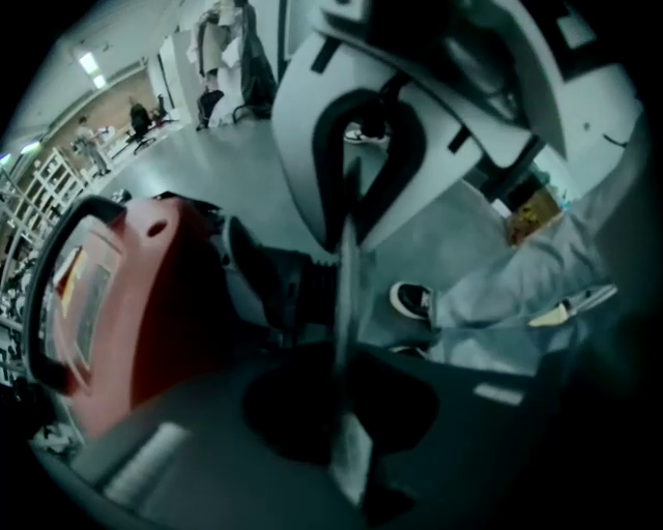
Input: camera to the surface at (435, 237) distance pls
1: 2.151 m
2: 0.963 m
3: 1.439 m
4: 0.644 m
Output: 4
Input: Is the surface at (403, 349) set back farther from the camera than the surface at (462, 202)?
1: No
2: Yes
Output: 1
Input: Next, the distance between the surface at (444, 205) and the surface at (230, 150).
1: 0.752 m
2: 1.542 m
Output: 2
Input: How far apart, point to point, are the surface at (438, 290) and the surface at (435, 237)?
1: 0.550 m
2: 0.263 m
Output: 2
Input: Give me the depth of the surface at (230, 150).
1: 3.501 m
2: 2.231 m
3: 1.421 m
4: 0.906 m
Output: 4
